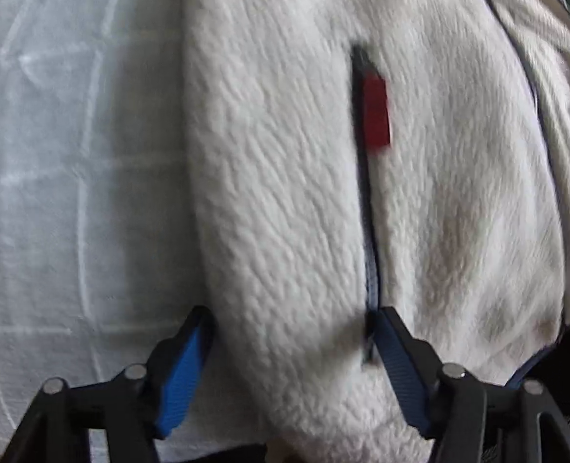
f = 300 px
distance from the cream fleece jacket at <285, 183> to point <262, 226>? around 18mm
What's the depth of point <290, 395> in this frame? around 111mm
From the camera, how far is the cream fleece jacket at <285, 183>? around 108mm
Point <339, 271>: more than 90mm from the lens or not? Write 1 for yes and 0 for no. 1
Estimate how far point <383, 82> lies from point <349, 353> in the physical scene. around 123mm
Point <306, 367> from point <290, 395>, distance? around 15mm
